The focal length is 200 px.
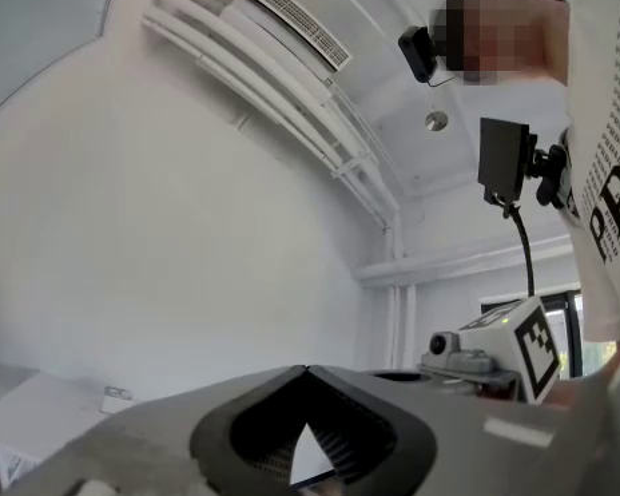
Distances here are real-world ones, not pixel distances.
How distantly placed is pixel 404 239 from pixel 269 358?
1.882 m

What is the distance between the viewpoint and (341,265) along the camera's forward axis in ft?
6.768

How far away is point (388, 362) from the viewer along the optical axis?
5.729ft

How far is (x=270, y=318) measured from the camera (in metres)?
1.358

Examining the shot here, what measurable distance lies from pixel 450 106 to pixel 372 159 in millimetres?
1015

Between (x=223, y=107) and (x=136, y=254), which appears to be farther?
(x=223, y=107)

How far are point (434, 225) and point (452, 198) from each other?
0.420 metres

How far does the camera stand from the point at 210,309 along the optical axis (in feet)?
3.576

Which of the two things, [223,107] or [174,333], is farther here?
[223,107]

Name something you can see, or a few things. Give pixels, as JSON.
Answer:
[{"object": "tissue box", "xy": [112, 396]}]

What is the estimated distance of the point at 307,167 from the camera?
2.056 meters

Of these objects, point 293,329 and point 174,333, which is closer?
point 174,333

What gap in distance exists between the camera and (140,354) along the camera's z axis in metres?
0.763

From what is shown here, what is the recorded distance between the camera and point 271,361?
1.278 metres

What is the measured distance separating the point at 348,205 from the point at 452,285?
4.807ft

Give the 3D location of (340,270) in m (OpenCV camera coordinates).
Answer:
(0.307, 0.230, 2.026)

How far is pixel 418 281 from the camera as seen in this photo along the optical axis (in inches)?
74.20

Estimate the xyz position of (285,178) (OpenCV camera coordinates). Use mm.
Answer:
(-222, -638, 1787)
